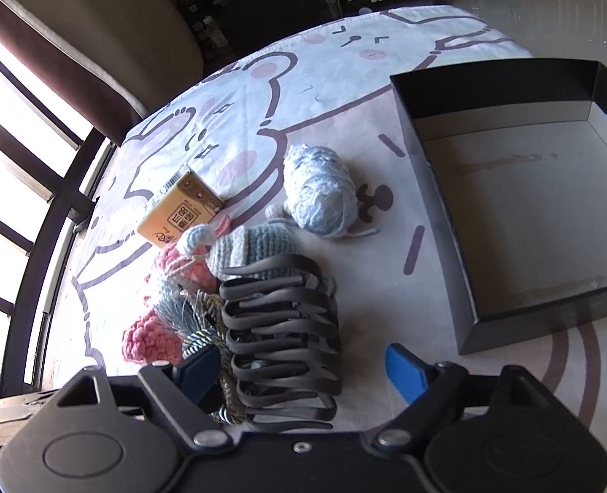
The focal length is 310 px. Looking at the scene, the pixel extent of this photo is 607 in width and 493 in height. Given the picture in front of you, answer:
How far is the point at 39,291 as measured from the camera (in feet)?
1.348

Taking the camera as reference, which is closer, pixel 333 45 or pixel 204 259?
pixel 204 259

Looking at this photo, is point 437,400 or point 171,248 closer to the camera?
point 437,400

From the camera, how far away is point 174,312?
0.190m

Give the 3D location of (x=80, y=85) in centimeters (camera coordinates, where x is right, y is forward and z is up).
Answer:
(-44.9, 45.5, 33.8)

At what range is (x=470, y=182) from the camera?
199mm

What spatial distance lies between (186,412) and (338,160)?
0.197 metres

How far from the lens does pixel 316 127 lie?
0.298 m

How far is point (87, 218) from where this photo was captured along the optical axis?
1.875ft

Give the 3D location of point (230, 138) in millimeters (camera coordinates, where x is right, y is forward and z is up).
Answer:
(-86, 353, 130)

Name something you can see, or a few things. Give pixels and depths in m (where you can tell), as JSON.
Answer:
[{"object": "open black box", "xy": [522, 206], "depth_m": 0.175}, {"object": "window", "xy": [4, 189]}, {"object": "hair clip", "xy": [282, 337], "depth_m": 0.153}]

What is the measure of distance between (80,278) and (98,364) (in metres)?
0.176

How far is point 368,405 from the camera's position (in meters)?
0.158

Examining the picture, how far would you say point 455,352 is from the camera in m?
0.154

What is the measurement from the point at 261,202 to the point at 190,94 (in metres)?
0.377

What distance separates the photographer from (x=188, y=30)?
0.874 metres

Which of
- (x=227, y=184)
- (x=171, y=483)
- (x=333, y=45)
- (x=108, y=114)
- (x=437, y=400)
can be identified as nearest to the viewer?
(x=171, y=483)

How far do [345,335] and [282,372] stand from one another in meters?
0.053
